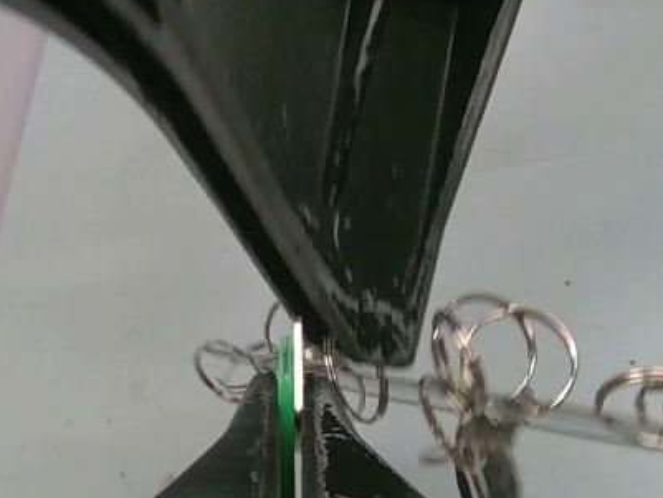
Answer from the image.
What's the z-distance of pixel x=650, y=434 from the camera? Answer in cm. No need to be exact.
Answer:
31cm.
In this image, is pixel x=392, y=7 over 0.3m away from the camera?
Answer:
No.
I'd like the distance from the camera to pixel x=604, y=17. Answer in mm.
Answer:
411mm.
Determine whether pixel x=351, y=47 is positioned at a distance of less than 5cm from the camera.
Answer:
No.
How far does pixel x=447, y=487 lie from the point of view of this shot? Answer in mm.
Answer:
363mm.
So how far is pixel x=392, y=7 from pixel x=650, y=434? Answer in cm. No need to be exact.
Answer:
25cm.
